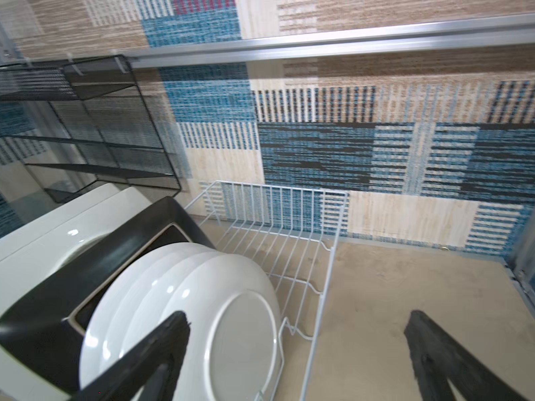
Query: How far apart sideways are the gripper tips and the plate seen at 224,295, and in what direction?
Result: 7.7 cm to the left.
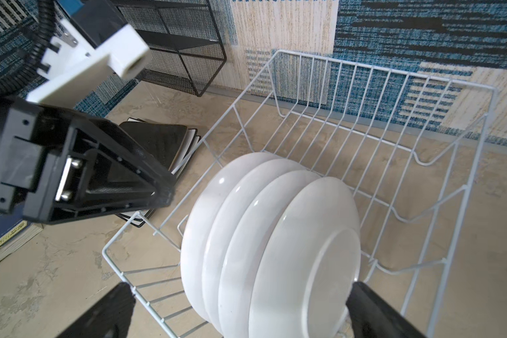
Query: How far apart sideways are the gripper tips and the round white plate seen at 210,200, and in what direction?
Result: 2.7 cm to the left.
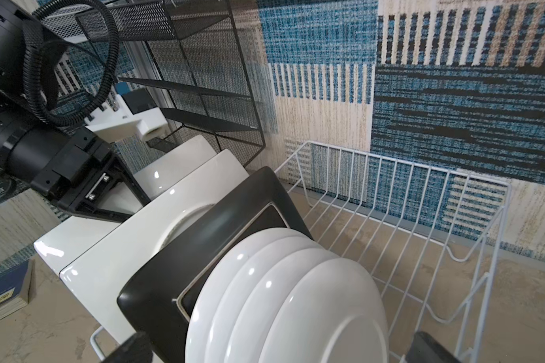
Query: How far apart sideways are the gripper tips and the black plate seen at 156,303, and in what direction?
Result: 10.2 cm to the left.
